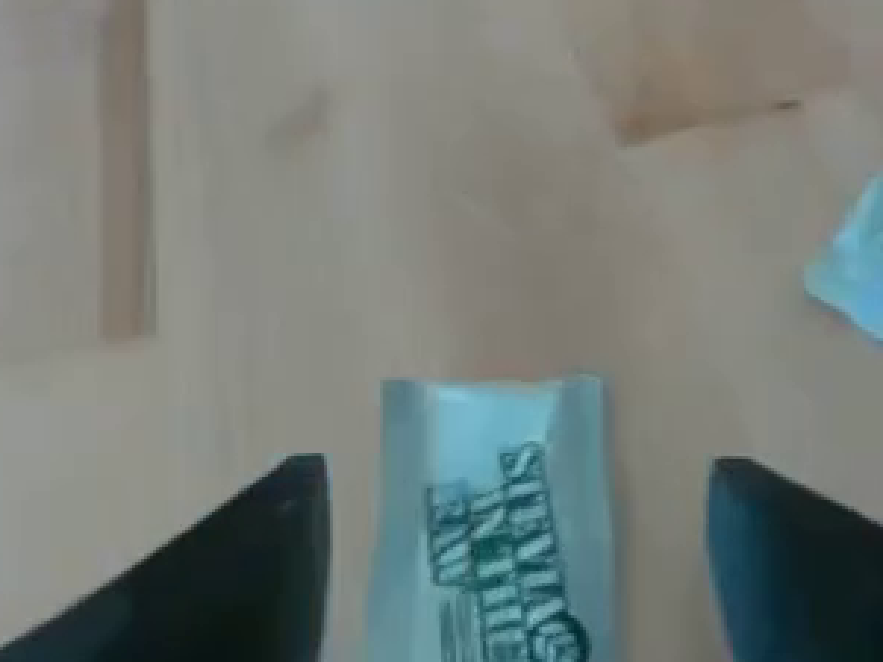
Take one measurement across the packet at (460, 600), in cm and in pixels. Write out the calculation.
True size ≈ 3.4 cm
Edges: (369, 600), (613, 600)
Apparent size = 613 - 369 = 244 px
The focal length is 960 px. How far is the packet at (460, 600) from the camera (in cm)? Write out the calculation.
Distance = focal length × true size / apparent size = 960 × 3.4 / 244 = 13.4 cm
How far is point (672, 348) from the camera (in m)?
0.147
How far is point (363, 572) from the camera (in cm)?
13.7
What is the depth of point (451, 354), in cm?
15.4
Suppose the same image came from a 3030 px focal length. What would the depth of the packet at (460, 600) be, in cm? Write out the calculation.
Distance = focal length × true size / apparent size = 3030 × 3.4 / 244 = 42.2 cm
